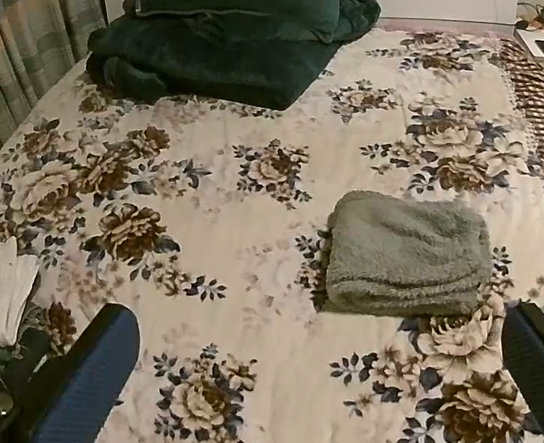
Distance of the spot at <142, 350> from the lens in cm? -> 81.8 cm
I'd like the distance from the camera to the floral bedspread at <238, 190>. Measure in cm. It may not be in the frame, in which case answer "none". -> 108.2 cm
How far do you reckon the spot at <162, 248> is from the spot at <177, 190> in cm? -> 17.4 cm
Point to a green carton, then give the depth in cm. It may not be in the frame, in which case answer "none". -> none
